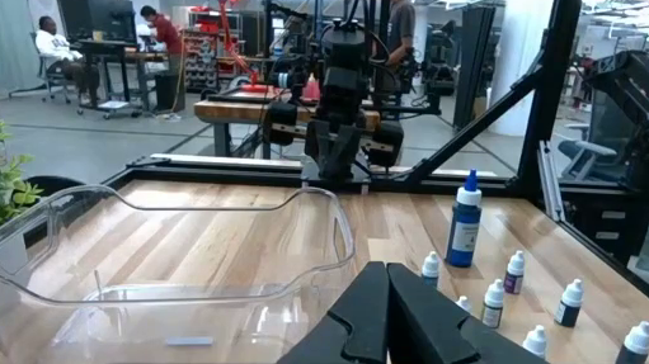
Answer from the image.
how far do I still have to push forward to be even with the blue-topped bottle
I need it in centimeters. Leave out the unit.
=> 33.1
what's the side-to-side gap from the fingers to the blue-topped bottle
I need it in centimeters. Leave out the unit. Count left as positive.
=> -11.3
